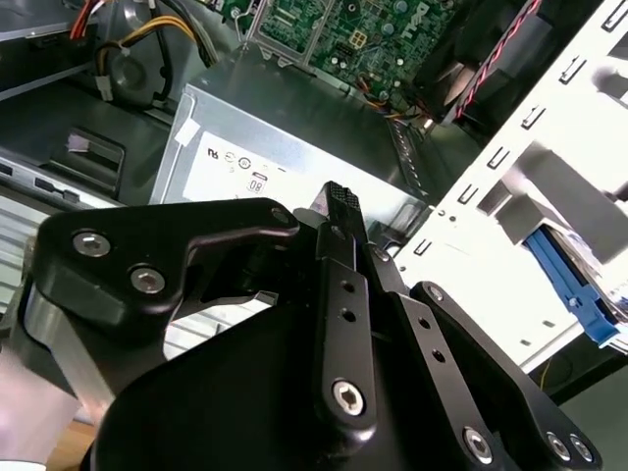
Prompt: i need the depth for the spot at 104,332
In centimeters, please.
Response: 6.9 centimeters

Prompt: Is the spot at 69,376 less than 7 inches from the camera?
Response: yes

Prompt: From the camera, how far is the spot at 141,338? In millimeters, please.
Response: 70 millimeters

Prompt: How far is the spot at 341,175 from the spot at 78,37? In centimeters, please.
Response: 22.1 centimeters

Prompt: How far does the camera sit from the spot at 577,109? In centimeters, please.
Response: 32.4 centimeters

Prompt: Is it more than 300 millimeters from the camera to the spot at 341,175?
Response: no

